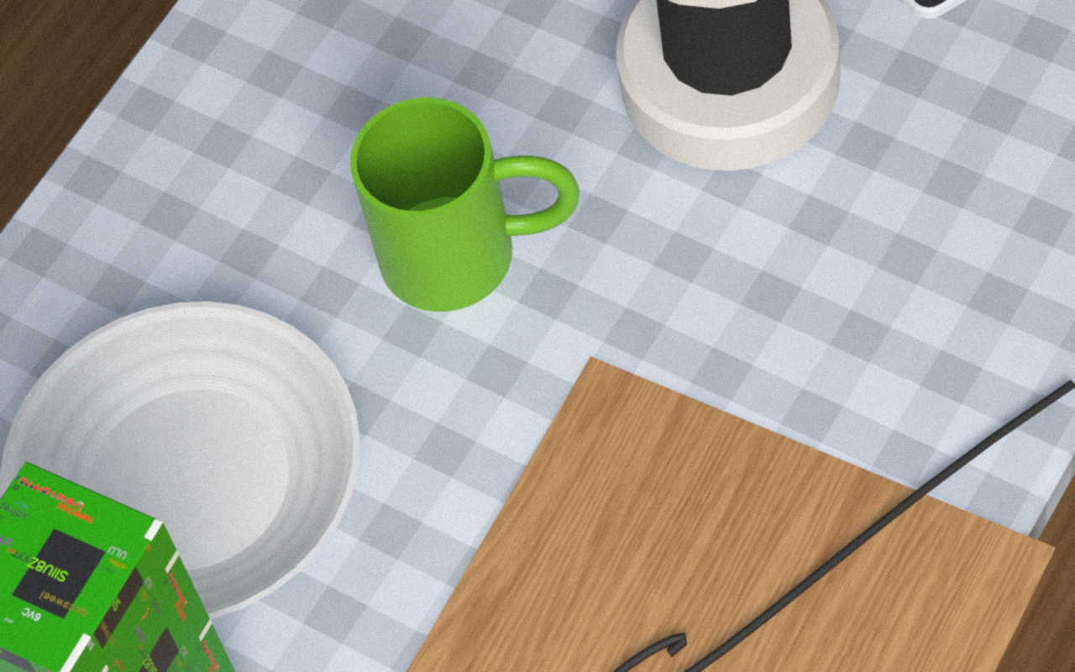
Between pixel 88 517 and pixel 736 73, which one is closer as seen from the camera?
pixel 88 517

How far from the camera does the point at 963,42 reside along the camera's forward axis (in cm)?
147.8

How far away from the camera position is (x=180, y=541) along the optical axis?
1.382 m

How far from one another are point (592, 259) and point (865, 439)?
0.534 feet

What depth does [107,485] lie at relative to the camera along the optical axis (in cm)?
140.1

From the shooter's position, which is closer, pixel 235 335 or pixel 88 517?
pixel 88 517

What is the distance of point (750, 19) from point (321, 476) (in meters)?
0.289

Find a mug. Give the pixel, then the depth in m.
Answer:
(432, 174), 1.442 m

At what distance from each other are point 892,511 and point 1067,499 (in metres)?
0.720

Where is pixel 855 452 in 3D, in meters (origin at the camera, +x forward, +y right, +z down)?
(1.372, 0.145, 0.053)

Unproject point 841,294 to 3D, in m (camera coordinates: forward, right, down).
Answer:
(1.414, 0.143, -0.020)

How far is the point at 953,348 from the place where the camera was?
1.393 meters

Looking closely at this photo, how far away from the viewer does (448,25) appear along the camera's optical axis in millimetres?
1517

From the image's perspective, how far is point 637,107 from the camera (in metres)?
1.446

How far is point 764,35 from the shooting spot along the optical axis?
4.609 ft

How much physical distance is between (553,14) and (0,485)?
0.363m

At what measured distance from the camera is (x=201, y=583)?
1.365m
